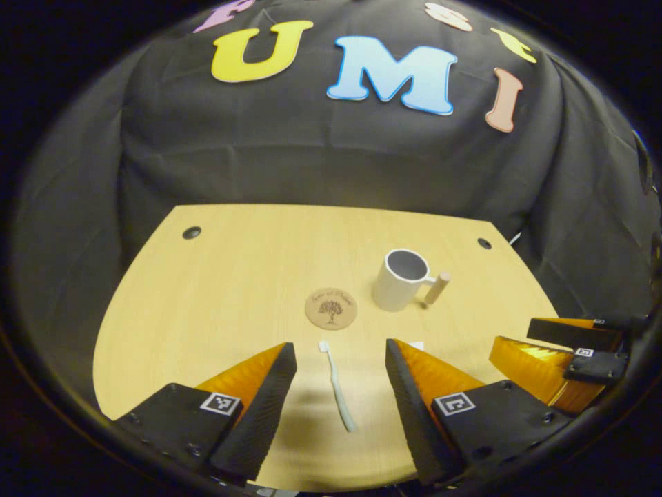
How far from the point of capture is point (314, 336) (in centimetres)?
31.0

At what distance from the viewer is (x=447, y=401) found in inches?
2.27

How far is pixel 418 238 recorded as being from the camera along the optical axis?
515 millimetres

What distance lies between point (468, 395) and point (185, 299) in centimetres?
42.5

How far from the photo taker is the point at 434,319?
1.110 feet

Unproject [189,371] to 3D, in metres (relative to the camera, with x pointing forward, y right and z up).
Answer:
(0.231, -0.218, -0.205)

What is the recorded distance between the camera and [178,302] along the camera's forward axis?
0.32 meters

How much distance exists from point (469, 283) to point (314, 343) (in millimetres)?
354

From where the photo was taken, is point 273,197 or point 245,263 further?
point 273,197

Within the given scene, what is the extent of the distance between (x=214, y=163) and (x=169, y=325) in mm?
476

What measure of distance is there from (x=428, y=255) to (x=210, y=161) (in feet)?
2.08

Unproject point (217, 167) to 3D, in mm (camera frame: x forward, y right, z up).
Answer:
(518, -317, 257)

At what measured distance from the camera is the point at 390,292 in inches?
12.55

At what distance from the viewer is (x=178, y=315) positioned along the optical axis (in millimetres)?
302

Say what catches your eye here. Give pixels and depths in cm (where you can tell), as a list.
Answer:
- round cork coaster (331, 307)
- wooden desktop (232, 277): 38.3 cm
- white toothbrush (337, 389)
- white cup (400, 279)

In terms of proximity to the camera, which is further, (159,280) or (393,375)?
(159,280)

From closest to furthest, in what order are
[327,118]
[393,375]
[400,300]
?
[393,375] → [400,300] → [327,118]

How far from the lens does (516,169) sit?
47.7 cm
